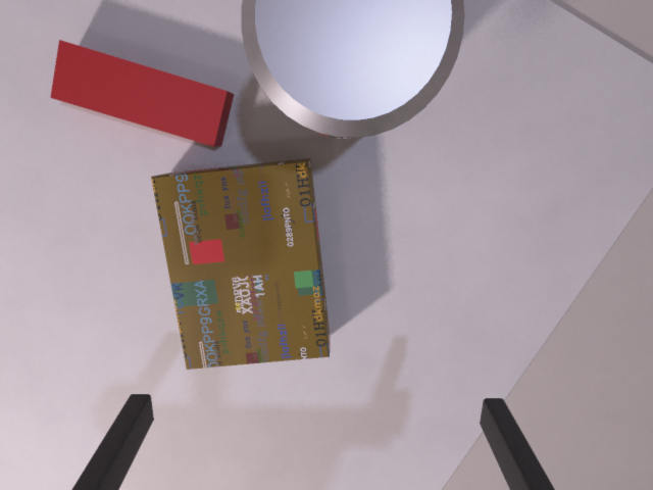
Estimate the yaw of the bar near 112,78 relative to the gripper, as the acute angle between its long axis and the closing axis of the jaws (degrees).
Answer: 15°
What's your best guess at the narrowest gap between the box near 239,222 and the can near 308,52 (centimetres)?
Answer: 1.3 centimetres
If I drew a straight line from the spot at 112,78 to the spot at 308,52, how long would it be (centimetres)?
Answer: 15.5 centimetres
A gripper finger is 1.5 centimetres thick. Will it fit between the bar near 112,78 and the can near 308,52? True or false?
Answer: true
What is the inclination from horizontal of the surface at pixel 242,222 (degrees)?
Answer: 0°
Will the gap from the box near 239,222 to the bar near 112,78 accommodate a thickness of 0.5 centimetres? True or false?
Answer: true
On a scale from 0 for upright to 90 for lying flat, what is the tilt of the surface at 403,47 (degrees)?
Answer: 90°
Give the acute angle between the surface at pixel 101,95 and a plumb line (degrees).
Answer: 90°
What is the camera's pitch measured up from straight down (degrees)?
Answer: 13°
